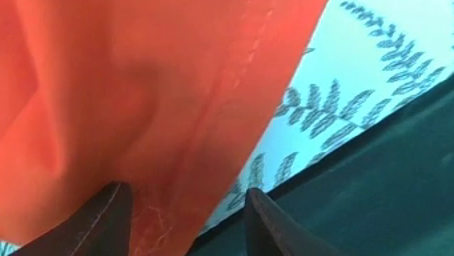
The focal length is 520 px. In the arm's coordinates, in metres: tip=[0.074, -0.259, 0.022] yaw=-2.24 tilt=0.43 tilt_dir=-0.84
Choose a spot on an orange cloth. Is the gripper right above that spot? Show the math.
Orange cloth: pixel (36, 7)
Going straight down, the gripper lands at: (182, 194)
Offset right in the image ≈ -0.033 m
Offset up in the image ≈ 0.057 m
Image right, in the arm's axes = (cos(yaw), sin(yaw)) = (cos(-2.24), sin(-2.24)) = (-0.620, -0.784)
Image up, in the arm's axes = (-sin(yaw), cos(yaw)) = (0.784, -0.620)
Move = offset right * image right + offset up * image up = -0.033 * (-0.620, -0.784) + 0.057 * (0.784, -0.620) = (0.065, -0.009) m
Goal = tip + move = (0.074, -0.259) + (0.065, -0.009) = (0.139, -0.268) m
Distance to move = sqrt(0.065^2 + (-0.009)^2) = 0.066 m
Lined up (within 0.02 m)? 0.066 >= 0.02, so no
